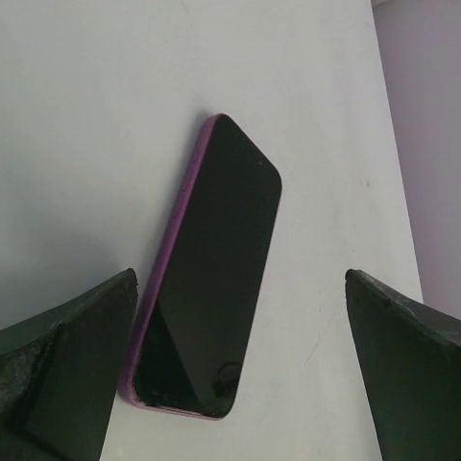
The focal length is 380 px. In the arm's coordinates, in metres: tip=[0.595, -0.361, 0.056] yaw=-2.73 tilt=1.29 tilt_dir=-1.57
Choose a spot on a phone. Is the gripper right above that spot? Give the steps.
Phone: pixel (189, 340)
Spot straight below the gripper: (185, 281)
Offset right in the picture ≈ 0.005 m
Offset up in the picture ≈ -0.026 m
Picture right, in the arm's axes = (cos(yaw), sin(yaw)) = (cos(-2.73), sin(-2.73)) = (-0.916, -0.400)
Picture up, in the arm's axes = (-sin(yaw), cos(yaw)) = (0.400, -0.916)
Move = offset right × picture right + offset up × picture up = 0.005 × (-0.916, -0.400) + (-0.026) × (0.400, -0.916) = (-0.015, 0.022) m
Goal = tip + move = (0.595, -0.361) + (-0.015, 0.022) = (0.580, -0.339) m
Distance to move = √((-0.015)² + 0.022²) = 0.027 m
Lined up (within 0.02 m)? 0.027 ≥ 0.02, so no
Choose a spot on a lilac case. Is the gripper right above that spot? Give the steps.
Lilac case: pixel (126, 386)
Spot straight below the gripper: (185, 281)
Offset right in the picture ≈ -0.027 m
Offset up in the picture ≈ -0.041 m
Picture right, in the arm's axes = (cos(yaw), sin(yaw)) = (cos(-2.73), sin(-2.73)) = (-0.916, -0.400)
Picture up, in the arm's axes = (-sin(yaw), cos(yaw)) = (0.400, -0.916)
Move = offset right × picture right + offset up × picture up = -0.027 × (-0.916, -0.400) + (-0.041) × (0.400, -0.916) = (0.008, 0.048) m
Goal = tip + move = (0.595, -0.361) + (0.008, 0.048) = (0.603, -0.313) m
Distance to move = √(0.008² + 0.048²) = 0.049 m
Lined up (within 0.02 m)? 0.049 ≥ 0.02, so no
